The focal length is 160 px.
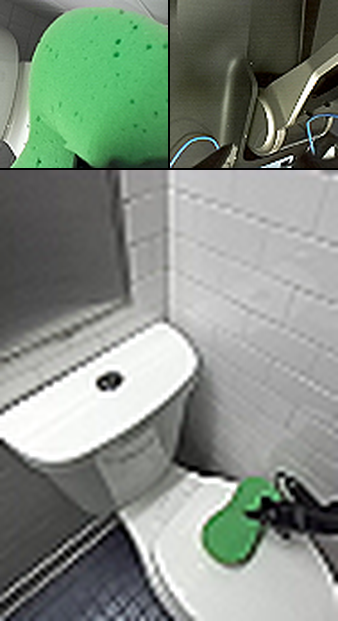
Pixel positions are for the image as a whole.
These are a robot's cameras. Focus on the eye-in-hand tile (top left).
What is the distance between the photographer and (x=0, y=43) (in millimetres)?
326

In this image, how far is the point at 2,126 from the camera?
0.363 m

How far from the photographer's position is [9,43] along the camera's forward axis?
1.128ft

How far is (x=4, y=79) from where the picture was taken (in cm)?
33.3

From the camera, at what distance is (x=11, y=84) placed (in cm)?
34.7

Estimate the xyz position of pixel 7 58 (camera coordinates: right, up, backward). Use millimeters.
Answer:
(-172, 59, -335)

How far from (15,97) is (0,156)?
0.438m

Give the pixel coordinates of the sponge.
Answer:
[111,84]

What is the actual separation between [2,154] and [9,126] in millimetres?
373

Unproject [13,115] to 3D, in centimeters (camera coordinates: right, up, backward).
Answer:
(-17.6, -7.8, -37.0)

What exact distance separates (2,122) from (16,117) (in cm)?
3.8

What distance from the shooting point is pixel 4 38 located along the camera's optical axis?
33.7 cm

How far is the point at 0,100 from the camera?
0.338 metres

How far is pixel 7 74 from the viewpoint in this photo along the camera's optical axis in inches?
13.30
